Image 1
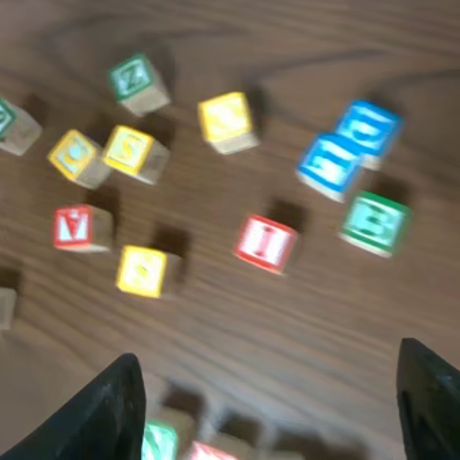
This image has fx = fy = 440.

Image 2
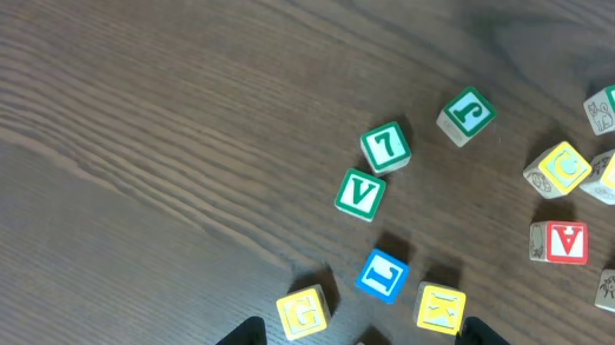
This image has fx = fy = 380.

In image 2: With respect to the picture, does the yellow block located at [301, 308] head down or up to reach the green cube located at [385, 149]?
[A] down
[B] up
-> B
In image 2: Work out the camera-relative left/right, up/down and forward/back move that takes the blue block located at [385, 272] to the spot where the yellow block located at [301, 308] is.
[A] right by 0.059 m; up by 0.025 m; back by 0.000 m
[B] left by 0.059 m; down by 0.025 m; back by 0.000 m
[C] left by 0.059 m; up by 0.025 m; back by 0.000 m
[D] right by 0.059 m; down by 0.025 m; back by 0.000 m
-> B
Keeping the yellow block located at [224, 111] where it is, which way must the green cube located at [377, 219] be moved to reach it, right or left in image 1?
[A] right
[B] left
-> B
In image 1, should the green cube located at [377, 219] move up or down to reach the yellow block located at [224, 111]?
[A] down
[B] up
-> B
